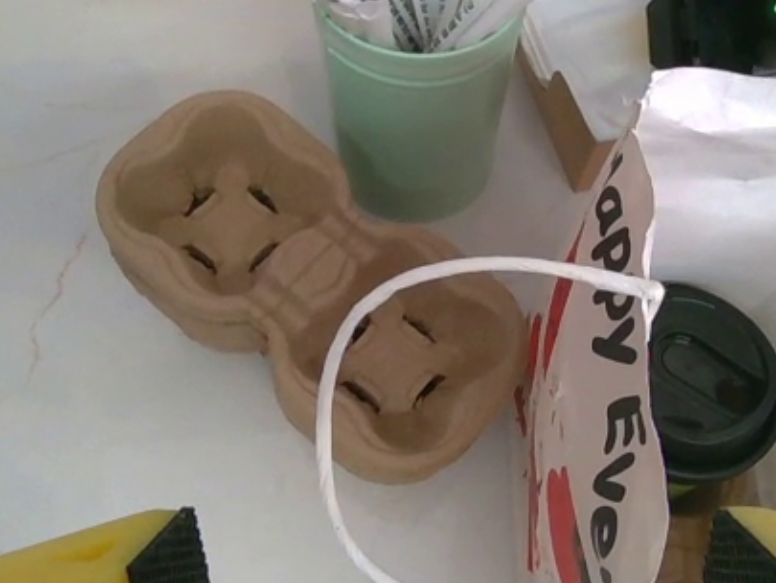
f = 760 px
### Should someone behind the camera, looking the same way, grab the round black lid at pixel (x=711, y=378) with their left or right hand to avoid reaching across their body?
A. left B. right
B. right

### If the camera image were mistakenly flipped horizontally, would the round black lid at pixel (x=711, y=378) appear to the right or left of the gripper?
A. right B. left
B. left

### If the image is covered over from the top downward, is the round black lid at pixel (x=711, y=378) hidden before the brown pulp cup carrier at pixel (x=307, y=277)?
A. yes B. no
B. no

